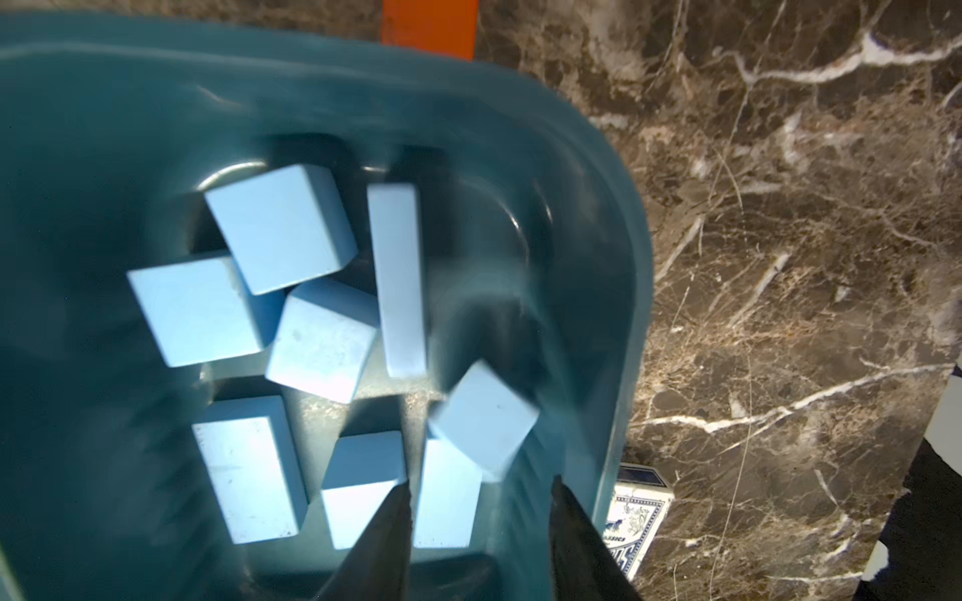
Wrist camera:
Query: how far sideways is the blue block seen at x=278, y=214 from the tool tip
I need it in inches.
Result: left by 2.3 inches
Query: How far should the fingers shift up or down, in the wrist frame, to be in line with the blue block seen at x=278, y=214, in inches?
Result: up by 2.6 inches
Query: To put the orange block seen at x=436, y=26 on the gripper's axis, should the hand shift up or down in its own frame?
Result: up
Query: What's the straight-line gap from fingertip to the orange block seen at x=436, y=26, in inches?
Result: 5.3 inches
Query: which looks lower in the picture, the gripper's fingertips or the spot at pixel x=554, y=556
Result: the spot at pixel x=554, y=556
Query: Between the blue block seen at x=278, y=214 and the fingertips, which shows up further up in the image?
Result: the blue block seen at x=278, y=214
